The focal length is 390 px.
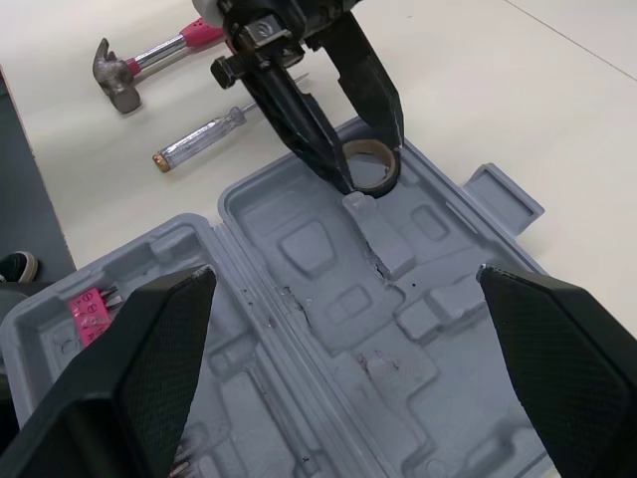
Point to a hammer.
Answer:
(121, 77)

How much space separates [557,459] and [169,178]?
10.25 inches

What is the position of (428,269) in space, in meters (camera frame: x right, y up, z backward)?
(0.059, -0.013, -0.211)

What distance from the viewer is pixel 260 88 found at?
191 mm

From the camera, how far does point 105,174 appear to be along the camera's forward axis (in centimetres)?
27.5

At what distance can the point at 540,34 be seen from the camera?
30.9 cm

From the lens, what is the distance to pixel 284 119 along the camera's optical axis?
18.9 cm

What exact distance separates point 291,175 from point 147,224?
99 millimetres

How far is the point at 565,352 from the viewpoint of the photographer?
0.068 metres

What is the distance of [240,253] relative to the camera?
0.211 metres

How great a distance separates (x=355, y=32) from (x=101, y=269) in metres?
0.186

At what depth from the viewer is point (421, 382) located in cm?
18.7

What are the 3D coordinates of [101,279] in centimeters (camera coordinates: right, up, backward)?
(-12.0, -1.9, -21.1)

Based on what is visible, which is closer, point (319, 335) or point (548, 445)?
point (548, 445)

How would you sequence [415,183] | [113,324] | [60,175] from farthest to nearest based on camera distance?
[60,175], [415,183], [113,324]

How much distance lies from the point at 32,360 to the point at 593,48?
42.8cm

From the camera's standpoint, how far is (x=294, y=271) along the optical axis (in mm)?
220

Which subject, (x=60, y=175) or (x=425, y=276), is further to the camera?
(x=60, y=175)
